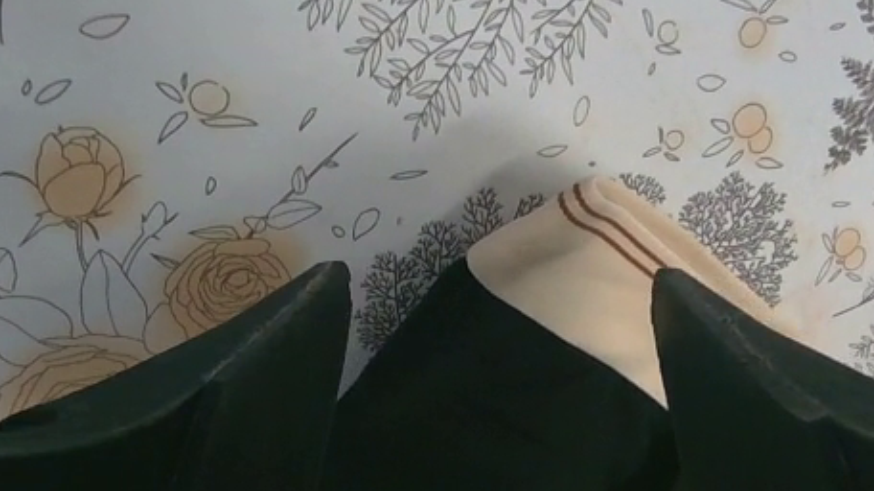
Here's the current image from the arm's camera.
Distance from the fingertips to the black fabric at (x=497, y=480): 60mm.
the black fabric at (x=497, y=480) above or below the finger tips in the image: Below.
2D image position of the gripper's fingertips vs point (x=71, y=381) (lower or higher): Higher.
